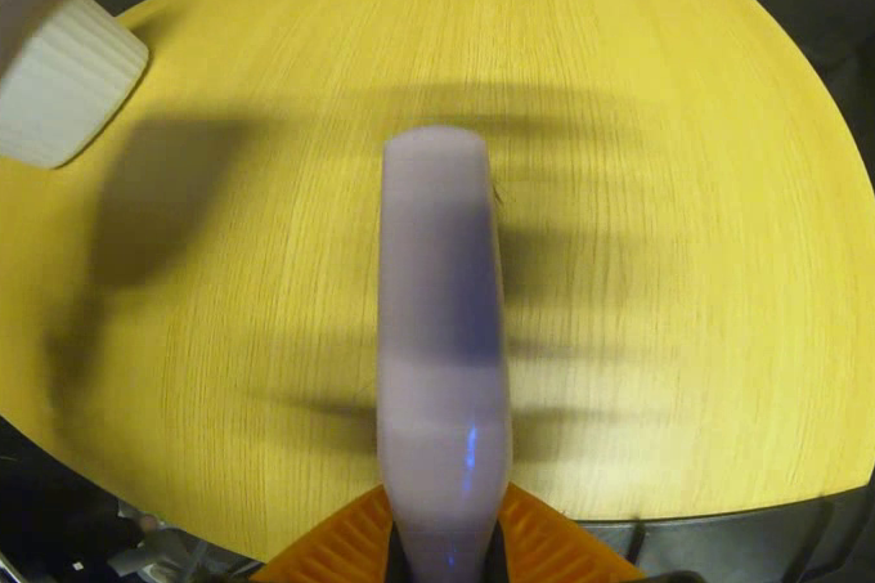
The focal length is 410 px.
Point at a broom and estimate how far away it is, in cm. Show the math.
Pixel: (443, 341)
Opposite edges: (377, 452), (510, 452)
Apparent size = 510 − 377 = 133 px
True size ≈ 3.4 cm
Distance = focal length × true size / apparent size = 410 × 3.4 / 133 = 10.5 cm
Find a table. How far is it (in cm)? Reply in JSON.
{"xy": [704, 238], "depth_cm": 16.5}
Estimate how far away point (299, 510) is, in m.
0.194
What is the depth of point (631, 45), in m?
0.174
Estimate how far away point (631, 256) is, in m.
0.172
